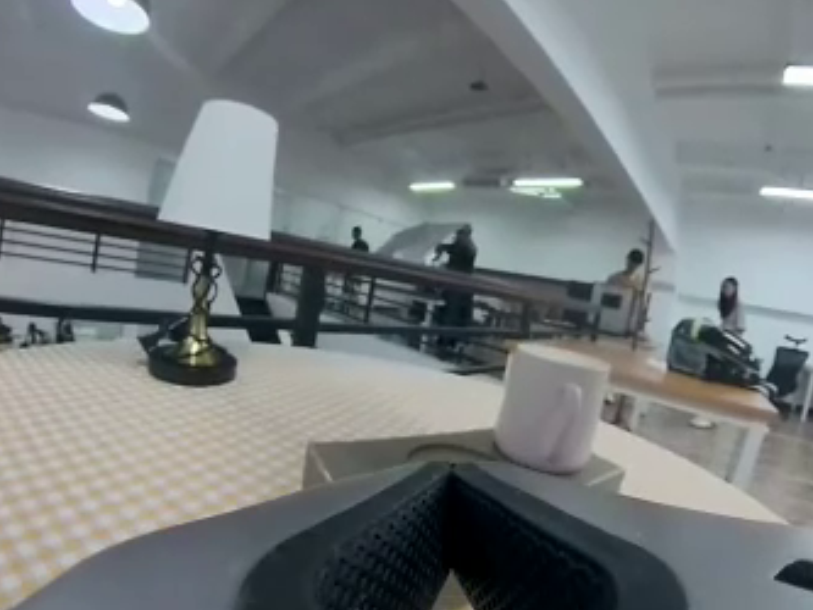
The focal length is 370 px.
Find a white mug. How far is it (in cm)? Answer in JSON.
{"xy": [552, 406], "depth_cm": 25.1}
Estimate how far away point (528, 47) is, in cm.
155.3
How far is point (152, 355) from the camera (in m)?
0.405
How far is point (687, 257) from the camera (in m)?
5.206
